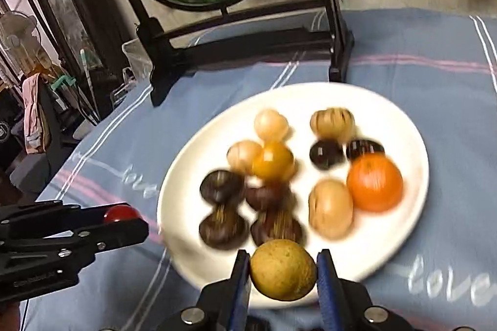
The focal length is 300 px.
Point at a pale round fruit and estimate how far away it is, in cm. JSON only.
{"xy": [282, 268], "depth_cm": 10.7}
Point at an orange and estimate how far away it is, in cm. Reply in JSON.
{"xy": [375, 182], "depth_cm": 22.1}
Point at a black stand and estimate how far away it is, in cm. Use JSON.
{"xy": [299, 43], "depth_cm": 42.2}
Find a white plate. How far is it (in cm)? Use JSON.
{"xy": [375, 237], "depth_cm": 22.2}
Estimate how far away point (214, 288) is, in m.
0.092
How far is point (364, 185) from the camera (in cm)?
22.4
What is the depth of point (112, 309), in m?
0.252
